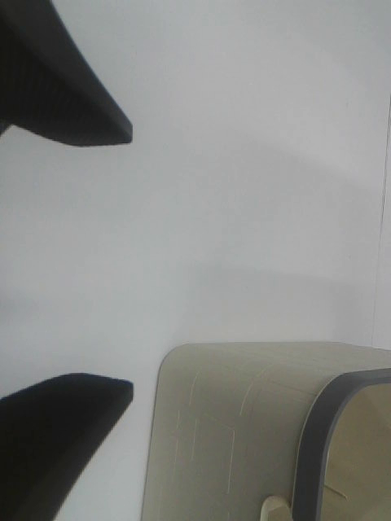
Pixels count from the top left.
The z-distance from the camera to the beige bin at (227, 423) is 0.318 metres.
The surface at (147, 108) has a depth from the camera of 0.387 metres.
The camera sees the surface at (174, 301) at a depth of 0.415 metres.
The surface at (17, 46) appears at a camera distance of 0.066 metres.
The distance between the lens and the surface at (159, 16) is 0.392 metres.
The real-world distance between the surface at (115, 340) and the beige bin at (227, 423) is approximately 0.128 metres.
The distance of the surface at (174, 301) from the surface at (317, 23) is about 0.409 metres.
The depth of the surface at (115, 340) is 0.377 metres.
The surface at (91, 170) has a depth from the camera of 0.357 metres.
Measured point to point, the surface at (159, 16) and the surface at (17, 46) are 0.382 metres apart.
